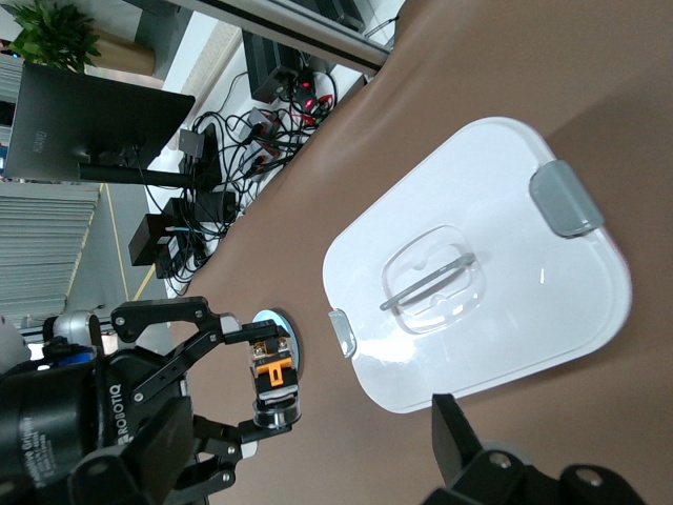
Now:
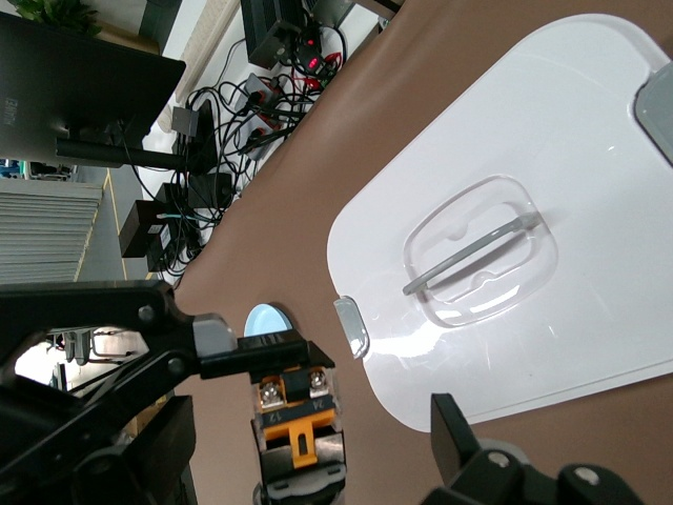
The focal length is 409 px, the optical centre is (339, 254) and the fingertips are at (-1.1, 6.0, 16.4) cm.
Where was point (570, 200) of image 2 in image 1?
[493, 247]
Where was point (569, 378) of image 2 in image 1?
[493, 370]
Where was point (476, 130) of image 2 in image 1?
[431, 191]
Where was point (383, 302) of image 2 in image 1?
[366, 314]
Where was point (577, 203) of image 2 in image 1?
[498, 249]
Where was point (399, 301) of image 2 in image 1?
[378, 314]
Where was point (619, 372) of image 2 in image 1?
[524, 366]
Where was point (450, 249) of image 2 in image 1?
[415, 277]
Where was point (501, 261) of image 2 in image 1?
[449, 287]
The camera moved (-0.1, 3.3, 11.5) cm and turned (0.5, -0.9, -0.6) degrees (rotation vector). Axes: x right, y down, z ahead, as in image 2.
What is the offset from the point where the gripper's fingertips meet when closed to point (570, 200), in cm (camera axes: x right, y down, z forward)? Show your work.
Match in image 1: (493, 247)
Lens distortion: small
Without the rotation = (493, 247) rotated by (-0.5, 0.9, 0.6) degrees = (500, 252)
Shift in x = 500 - 570 = -70 px
Pixels from centre = 500 - 339 = 161 px
Depth = (focal length * move right - pixels from centre * move ahead) / shift = (409 * (-0.1) - 161 * 11.5) / (-70) = (-40.9 - 1851.5) / (-70) = -1892.4 / (-70) = 27.0 cm
Right of the camera ≈ 15.5 cm
Down from the camera ≈ -3.6 cm
Offset = (right, down, depth) - fingertips = (15.5, -3.6, 27.0) - (-1.1, 6.0, 16.4) = (16.6, -9.6, 10.6) cm
Between the fingers? no
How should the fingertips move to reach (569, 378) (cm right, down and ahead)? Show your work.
Match in image 1: (493, 370)
Lens distortion: small
Without the rotation = (493, 370) rotated by (-0.5, 0.9, 0.6) degrees = (500, 376)
Shift in x = 500 - 569 = -69 px
Pixels from centre = 500 - 339 = 161 px
Depth = (focal length * move right - pixels from centre * move ahead) / shift = (409 * (-0.1) - 161 * 11.5) / (-69) = (-40.9 - 1851.5) / (-69) = -1892.4 / (-69) = 27.4 cm
Right of the camera ≈ 15.6 cm
Down from the camera ≈ 8.4 cm
Offset = (right, down, depth) - fingertips = (15.6, 8.4, 27.4) - (-1.1, 6.0, 16.4) = (16.7, 2.4, 11.0) cm
Between the fingers? no
